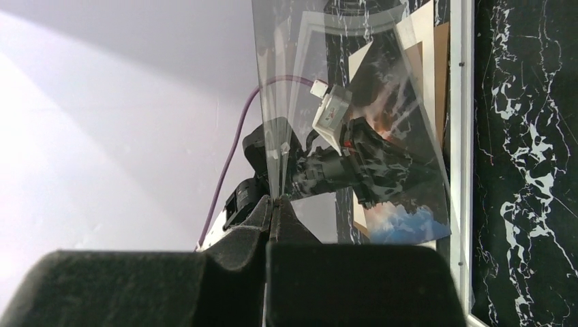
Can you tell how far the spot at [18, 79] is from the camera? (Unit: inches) Around 29.1 inches.
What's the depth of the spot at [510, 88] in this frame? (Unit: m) Around 0.316 meters.
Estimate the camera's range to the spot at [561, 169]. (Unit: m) Around 0.272 meters.
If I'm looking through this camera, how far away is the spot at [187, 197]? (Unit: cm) Around 83.3 centimeters.
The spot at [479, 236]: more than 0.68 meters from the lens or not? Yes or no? No.
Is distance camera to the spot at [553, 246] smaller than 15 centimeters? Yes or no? No.
